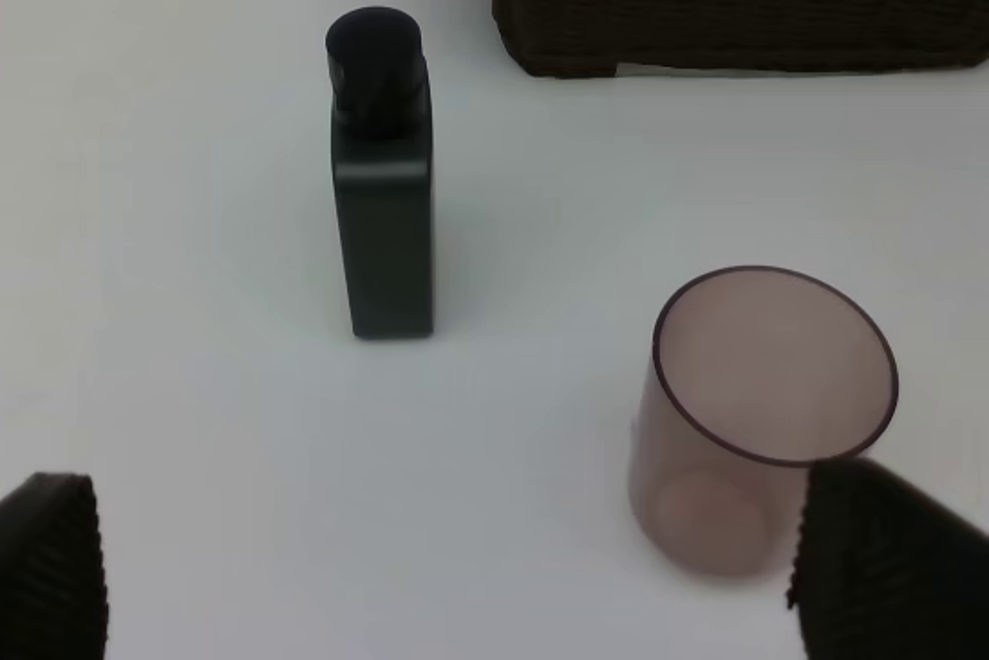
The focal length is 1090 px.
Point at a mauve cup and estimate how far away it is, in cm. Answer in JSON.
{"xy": [774, 371], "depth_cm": 35.0}
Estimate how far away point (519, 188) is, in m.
0.489
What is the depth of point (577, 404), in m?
0.417
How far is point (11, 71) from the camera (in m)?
0.544
